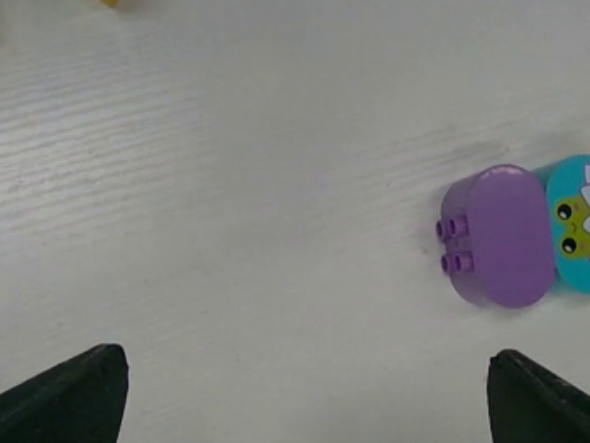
Depth to the point at (34, 22), please.
(A) 0.560 m
(B) 0.295 m
(C) 0.156 m
(D) 0.082 m
=> B
how far between the point at (575, 330) and the point at (548, 78)
(A) 0.223 m
(B) 0.399 m
(C) 0.125 m
=> C
How far back from the lens is the point at (21, 181)?
(A) 0.612 m
(B) 1.302 m
(C) 0.288 m
(D) 2.767 m
=> C
Give me the depth of the point at (548, 78).
(A) 0.190 m
(B) 0.327 m
=> B
How far apart, point to point, are the point at (21, 181) and the point at (428, 164)?
(A) 0.078 m
(B) 0.052 m
(C) 0.119 m
(D) 0.182 m
=> D
Quick one: depth of the point at (428, 164)?
(A) 0.314 m
(B) 0.170 m
=> A
How distant is the point at (474, 293) from the point at (34, 22)?
(A) 0.104 m
(B) 0.224 m
=> B
